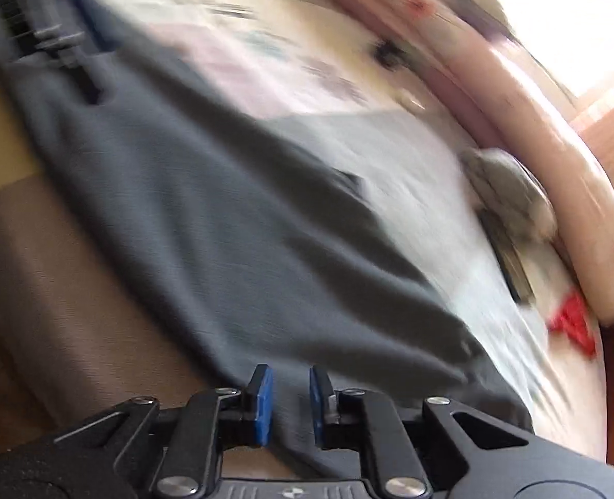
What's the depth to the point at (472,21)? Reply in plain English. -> Estimated at 809 mm.
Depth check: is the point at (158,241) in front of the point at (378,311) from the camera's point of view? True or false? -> True.
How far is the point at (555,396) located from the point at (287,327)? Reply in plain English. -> Roughly 437 mm.
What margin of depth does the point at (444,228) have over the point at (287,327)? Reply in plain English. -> It's 226 mm farther away.
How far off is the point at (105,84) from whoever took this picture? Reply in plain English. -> Somewhere near 231 mm.
